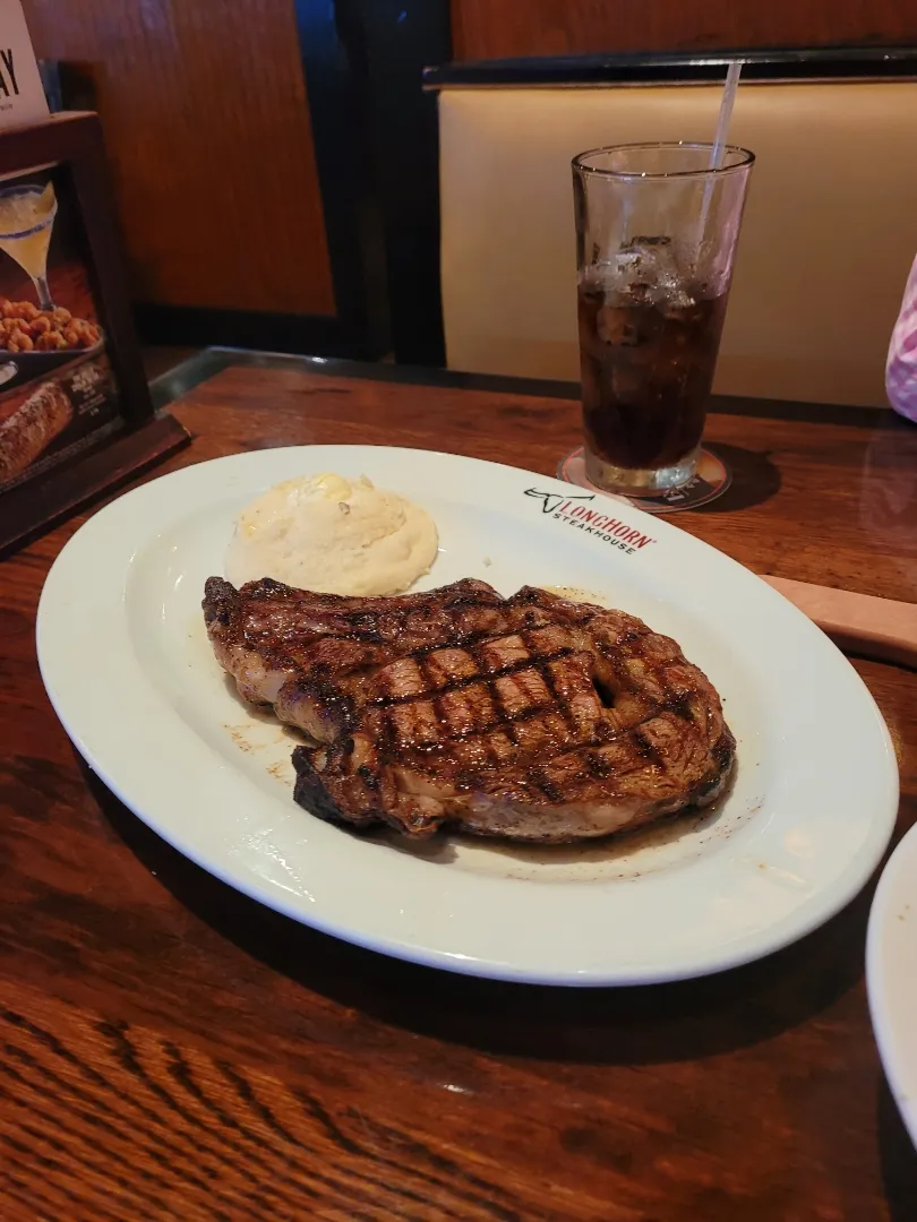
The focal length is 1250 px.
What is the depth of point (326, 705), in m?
0.468
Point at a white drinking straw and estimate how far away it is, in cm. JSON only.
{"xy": [719, 140], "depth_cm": 58.1}
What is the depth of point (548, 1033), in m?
0.391
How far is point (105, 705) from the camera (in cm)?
47.1
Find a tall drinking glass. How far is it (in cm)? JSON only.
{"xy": [652, 303], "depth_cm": 58.9}
